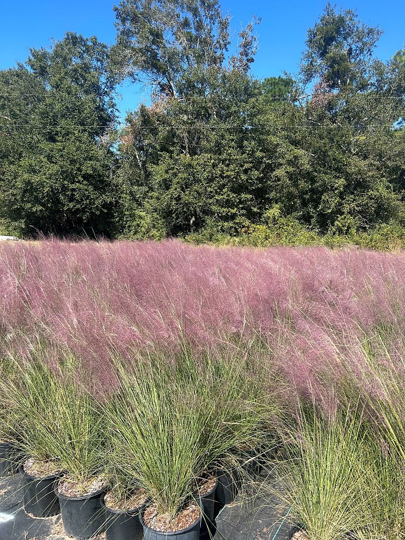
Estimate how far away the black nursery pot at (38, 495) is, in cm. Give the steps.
Endpoints: (21, 466), (58, 514)
Physical size: about 35.4 cm
Apparent size = sqrt((58 - 21)^2 + (514 - 466)^2) = 61 px
Focal length: about 340 px
Distance from the camera = focal length * physical size / apparent size = 340 * 35.4 / 61 = 197.3 cm
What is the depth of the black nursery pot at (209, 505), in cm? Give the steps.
Endpoints: (209, 480), (207, 539)
Physical size: about 32.8 cm
Apparent size = sqrt((209 - 207)^2 + (539 - 480)^2) = 59 px
Distance from the camera = focal length * physical size / apparent size = 340 * 32.8 / 59 = 189.0 cm
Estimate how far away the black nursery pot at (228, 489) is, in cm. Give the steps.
Endpoints: (225, 471), (223, 505)
Physical size: about 20.4 cm
Apparent size = sqrt((225 - 223)^2 + (505 - 471)^2) = 34 px
Distance from the camera = focal length * physical size / apparent size = 340 * 20.4 / 34 = 204.0 cm
